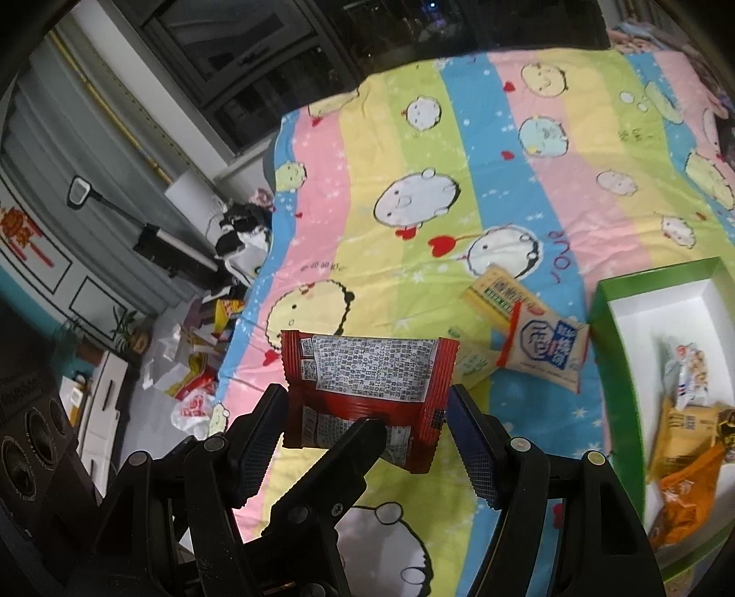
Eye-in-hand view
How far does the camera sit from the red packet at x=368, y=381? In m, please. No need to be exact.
0.12 meters
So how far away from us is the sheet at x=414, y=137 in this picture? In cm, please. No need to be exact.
49 centimeters
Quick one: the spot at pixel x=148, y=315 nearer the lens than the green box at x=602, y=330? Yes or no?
no
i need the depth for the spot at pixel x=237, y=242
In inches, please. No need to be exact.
27 inches
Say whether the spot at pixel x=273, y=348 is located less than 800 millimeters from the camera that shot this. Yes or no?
yes
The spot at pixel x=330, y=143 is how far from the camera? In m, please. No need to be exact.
0.54 meters
